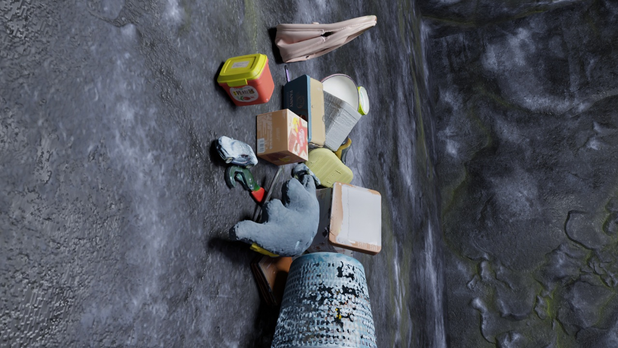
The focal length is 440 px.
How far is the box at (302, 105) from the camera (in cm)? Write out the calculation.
Opposite edges: (306, 74), (310, 147)
True span across the view ≈ 17.3 cm
Apparent span = sqrt((310 - 306)^2 + (147 - 74)^2) = 73 px
Distance from the camera = focal length * true span / apparent span = 440 * 17.3 / 73 = 104.3 cm
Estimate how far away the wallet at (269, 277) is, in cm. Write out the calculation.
Opposite edges: (271, 257), (271, 306)
True span across the view ≈ 10.0 cm
Apparent span = 306 - 257 = 49 px
Distance from the camera = focal length * true span / apparent span = 440 * 10.0 / 49 = 89.8 cm
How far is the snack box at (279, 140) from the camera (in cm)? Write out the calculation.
Opposite edges: (282, 109), (282, 165)
True span across the view ≈ 12.0 cm
Apparent span = 165 - 109 = 56 px
Distance from the camera = focal length * true span / apparent span = 440 * 12.0 / 56 = 94.3 cm
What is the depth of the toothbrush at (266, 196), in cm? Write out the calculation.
Opposite edges: (282, 167), (252, 221)
True span across the view ≈ 12.2 cm
Apparent span = sqrt((282 - 252)^2 + (221 - 167)^2) = 62 px
Distance from the camera = focal length * true span / apparent span = 440 * 12.2 / 62 = 86.6 cm
